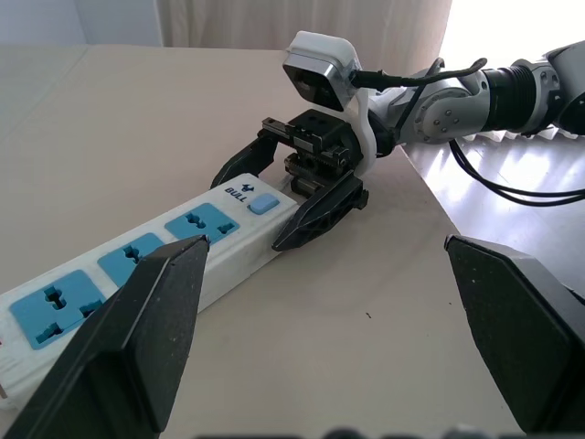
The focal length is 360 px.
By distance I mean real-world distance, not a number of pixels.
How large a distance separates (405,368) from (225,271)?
0.382 ft

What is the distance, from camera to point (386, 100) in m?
0.297

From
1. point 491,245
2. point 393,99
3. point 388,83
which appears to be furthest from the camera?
point 393,99

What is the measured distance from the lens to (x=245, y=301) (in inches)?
8.97

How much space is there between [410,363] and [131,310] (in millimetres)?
179

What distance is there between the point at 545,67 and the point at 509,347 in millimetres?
293

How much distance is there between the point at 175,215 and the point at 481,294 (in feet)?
0.622

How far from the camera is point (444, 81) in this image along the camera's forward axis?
0.273 meters

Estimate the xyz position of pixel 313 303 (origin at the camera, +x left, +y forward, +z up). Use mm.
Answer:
(-15, 229, -52)

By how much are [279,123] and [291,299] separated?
0.453ft

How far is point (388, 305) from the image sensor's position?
23.0 cm

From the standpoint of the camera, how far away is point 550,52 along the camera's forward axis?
11.33 inches

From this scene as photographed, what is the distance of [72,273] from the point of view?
191mm

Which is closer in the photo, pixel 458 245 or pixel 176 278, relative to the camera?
pixel 176 278

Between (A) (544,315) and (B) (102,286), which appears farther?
(B) (102,286)

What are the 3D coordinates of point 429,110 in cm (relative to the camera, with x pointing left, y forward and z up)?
(-10.8, 27.9, 8.7)

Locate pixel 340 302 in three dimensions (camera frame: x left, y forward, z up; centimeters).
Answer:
(-3.2, 23.0, -5.2)

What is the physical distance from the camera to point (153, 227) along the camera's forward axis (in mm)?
221

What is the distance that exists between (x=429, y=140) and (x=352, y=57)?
0.373 feet

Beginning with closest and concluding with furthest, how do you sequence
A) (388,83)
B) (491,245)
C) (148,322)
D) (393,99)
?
(148,322), (491,245), (388,83), (393,99)

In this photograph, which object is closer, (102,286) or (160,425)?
(160,425)

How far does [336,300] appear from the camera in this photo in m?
0.231

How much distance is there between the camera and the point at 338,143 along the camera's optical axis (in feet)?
0.871
